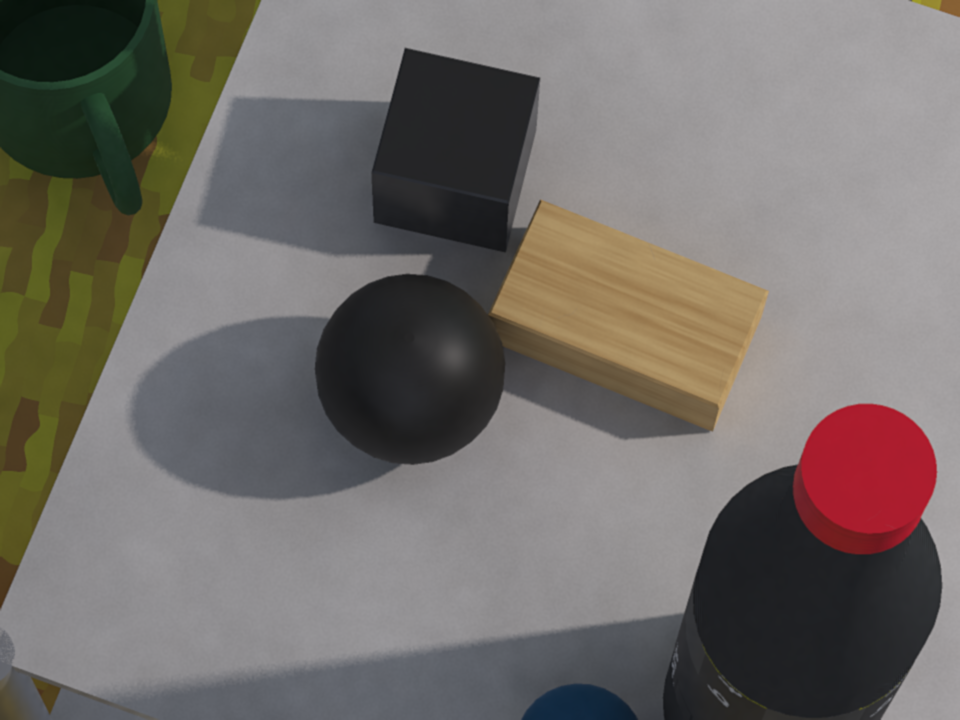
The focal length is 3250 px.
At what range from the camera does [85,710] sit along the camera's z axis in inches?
41.96

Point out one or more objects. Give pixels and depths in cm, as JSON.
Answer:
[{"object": "block", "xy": [627, 314], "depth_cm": 94.7}, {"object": "bottle", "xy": [815, 581], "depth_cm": 75.4}]

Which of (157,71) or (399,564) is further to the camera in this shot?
(157,71)

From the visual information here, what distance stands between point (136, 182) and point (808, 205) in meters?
0.323

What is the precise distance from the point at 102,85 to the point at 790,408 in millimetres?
353

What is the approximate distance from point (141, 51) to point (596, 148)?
27.7 cm

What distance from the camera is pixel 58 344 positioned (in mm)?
1254

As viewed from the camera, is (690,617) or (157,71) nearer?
(690,617)

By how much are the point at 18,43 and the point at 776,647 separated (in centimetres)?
60.0

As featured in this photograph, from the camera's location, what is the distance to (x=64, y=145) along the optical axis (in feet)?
4.083

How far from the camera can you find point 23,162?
4.178 ft

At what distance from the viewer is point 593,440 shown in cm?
95.9

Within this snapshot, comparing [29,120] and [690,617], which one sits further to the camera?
[29,120]

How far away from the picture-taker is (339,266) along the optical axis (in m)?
0.976

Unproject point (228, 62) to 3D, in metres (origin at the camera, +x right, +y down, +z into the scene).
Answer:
(-0.100, -0.118, 1.293)

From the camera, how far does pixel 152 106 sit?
125.8 centimetres

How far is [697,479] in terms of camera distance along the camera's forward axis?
0.956 m

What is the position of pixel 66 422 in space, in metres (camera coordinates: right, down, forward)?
(-0.158, 0.024, 1.244)
